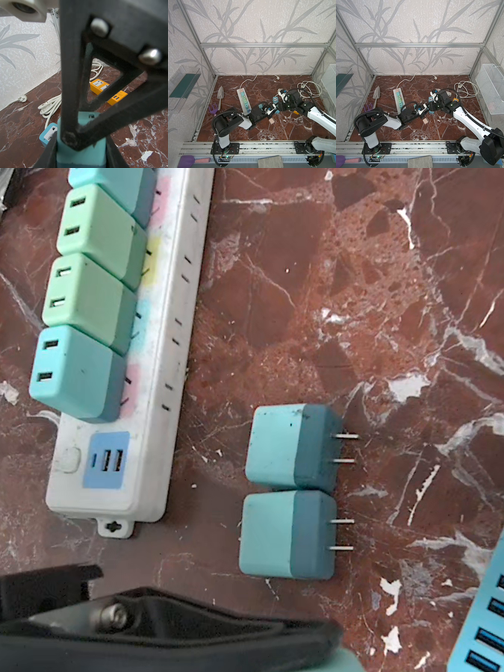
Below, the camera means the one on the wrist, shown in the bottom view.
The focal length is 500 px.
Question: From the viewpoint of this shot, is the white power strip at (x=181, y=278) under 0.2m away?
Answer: nope

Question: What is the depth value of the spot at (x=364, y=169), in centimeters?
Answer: Estimated at 33.0cm.

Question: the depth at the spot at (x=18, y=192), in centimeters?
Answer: The depth is 53.1cm.

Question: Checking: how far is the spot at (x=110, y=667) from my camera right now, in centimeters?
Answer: Maybe 10.4cm.

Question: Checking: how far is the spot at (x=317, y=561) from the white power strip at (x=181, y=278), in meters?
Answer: Close to 0.203m.

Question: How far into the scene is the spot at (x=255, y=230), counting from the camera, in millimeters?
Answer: Around 361mm.

